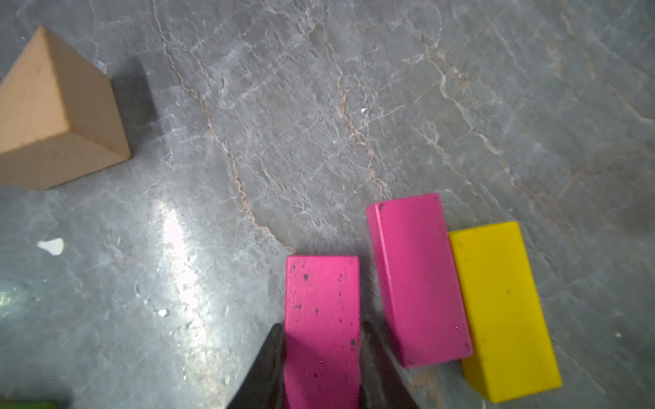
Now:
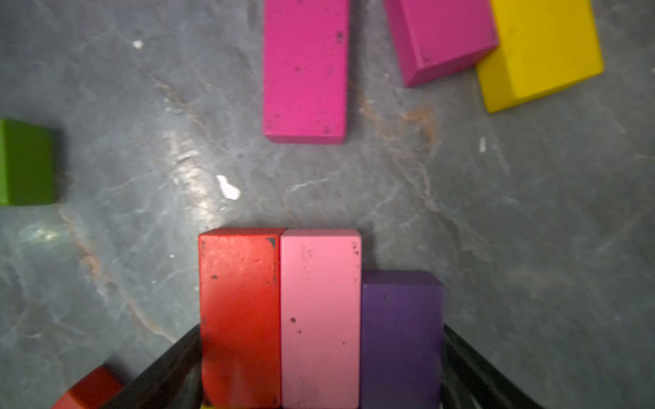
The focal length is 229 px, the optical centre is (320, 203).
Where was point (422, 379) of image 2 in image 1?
out of view
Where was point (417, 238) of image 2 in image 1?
out of view
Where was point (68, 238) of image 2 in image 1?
out of view
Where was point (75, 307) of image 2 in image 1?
out of view
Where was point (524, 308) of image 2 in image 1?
out of view
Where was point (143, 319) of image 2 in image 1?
out of view
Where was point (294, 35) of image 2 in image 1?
[314, 342]
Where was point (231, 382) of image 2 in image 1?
out of view
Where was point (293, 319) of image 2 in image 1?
out of view
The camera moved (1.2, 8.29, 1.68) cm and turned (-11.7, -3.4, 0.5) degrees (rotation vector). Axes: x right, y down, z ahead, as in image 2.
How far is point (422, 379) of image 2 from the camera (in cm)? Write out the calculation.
In image 1: out of view, so can't triangulate
Depth by eye: about 8.2 cm
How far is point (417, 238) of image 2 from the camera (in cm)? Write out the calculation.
In image 1: out of view, so can't triangulate
Depth by eye: about 9.2 cm
